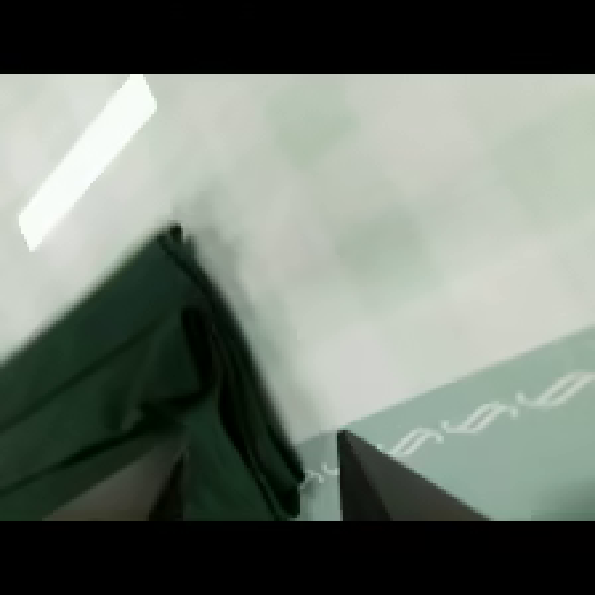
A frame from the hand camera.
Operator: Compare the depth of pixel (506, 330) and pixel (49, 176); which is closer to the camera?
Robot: pixel (506, 330)
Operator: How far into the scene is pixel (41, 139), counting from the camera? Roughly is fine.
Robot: about 39 cm
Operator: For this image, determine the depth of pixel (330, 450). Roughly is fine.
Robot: about 30 cm
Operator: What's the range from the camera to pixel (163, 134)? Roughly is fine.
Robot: about 33 cm
